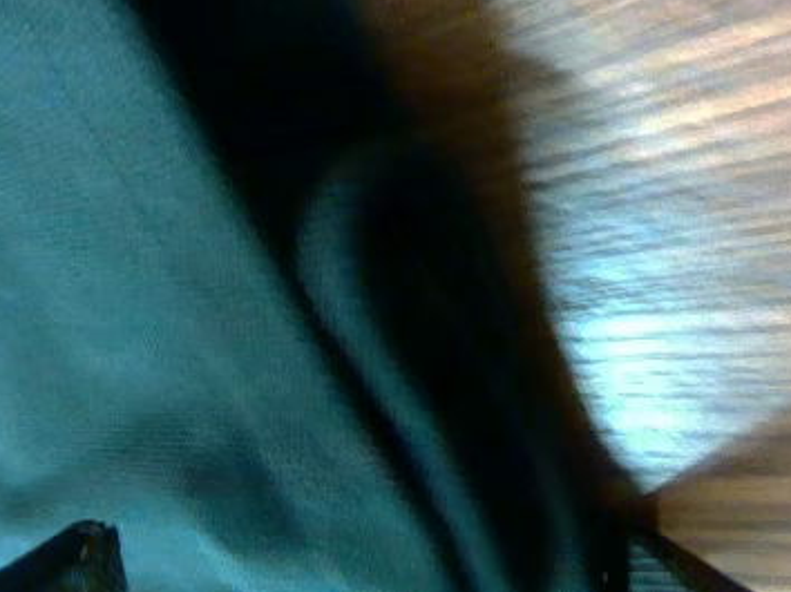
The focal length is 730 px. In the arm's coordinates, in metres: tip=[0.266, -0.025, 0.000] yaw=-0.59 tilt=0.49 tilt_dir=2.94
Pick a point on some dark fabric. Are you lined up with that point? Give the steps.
Dark fabric: at (79, 280)
Going straight down, the gripper lands at: (378, 539)
Offset right in the picture ≈ -0.052 m
Offset up in the picture ≈ 0.023 m
Picture right, in the arm's axes = (cos(yaw), sin(yaw)) = (cos(-0.59), sin(-0.59)) = (0.831, -0.556)
Picture up, in the arm's axes = (-sin(yaw), cos(yaw)) = (0.556, 0.831)
Move = offset right × picture right + offset up × picture up = -0.052 × (0.831, -0.556) + 0.023 × (0.556, 0.831) = (-0.030, 0.048) m
Goal = tip + move = (0.266, -0.025) + (-0.030, 0.048) = (0.236, 0.023) m
Length of the move = √((-0.030)² + 0.048²) = 0.057 m
Lined up (within 0.02 m)? 0.057 ≥ 0.02, so no
